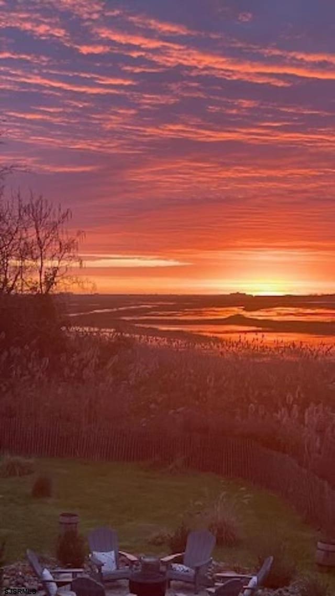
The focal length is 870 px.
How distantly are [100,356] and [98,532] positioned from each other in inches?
762

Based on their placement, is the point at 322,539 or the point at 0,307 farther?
the point at 0,307

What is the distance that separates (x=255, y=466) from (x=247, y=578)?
6.80m

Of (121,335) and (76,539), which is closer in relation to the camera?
(76,539)

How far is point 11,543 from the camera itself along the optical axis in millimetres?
11219

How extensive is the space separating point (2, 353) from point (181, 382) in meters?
5.88

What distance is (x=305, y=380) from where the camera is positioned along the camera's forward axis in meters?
23.2

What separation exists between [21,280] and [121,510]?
17.4 meters

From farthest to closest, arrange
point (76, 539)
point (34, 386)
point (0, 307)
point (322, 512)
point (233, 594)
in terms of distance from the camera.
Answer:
point (0, 307) > point (34, 386) > point (322, 512) > point (76, 539) > point (233, 594)

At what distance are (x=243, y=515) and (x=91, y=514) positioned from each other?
7.65 ft

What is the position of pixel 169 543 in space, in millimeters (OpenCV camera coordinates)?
(30, 3097, 10922)

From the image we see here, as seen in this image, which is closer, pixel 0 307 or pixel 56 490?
pixel 56 490

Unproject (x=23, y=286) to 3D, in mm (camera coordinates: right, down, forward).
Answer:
(-4976, -388, 29906)

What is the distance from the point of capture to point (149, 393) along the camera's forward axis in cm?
2231

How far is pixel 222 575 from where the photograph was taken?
9.12 m

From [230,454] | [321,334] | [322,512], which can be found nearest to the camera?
[322,512]

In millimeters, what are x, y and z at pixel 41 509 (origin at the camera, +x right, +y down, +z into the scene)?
(-1932, 3237, 13250)

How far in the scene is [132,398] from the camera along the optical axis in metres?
21.2

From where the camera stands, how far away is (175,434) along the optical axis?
679 inches

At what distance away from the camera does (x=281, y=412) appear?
707 inches

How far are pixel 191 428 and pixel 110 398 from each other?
138 inches

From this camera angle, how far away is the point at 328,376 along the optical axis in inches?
940

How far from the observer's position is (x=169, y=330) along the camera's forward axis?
53938mm
